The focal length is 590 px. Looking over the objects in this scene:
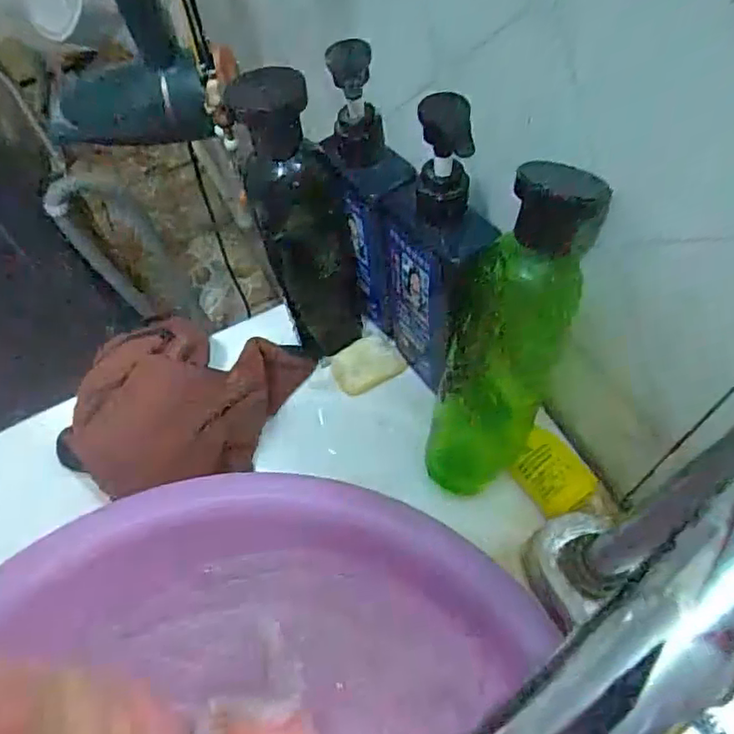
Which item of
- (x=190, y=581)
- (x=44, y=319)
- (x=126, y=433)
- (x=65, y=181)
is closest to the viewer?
(x=190, y=581)

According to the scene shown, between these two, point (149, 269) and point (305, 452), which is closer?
point (305, 452)

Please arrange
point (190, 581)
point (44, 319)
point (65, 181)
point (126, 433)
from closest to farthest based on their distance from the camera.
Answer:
point (190, 581), point (126, 433), point (65, 181), point (44, 319)

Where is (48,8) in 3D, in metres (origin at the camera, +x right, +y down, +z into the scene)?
(-0.276, -0.310, 0.509)

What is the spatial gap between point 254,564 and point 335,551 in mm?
45

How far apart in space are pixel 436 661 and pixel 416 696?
22 mm

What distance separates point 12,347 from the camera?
34.02 inches

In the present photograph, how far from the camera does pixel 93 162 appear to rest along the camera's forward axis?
0.758 meters

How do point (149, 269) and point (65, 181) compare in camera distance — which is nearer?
point (65, 181)

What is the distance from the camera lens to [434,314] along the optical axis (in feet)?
1.166

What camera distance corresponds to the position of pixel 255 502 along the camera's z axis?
0.327m

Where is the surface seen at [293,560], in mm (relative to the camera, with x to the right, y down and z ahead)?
(-42, 109, 331)

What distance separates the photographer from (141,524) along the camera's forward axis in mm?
309

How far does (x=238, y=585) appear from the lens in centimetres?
32.7

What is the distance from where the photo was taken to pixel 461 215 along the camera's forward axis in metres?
0.304

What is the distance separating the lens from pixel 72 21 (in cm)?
51.9

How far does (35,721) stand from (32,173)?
30.18 inches

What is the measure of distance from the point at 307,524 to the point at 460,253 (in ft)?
0.569

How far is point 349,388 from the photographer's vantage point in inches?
15.81

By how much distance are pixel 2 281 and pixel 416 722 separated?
79.3cm

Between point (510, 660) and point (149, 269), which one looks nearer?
point (510, 660)

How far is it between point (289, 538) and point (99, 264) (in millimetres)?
703

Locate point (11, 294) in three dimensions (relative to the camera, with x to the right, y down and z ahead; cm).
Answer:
(-50.3, -10.2, 83.2)
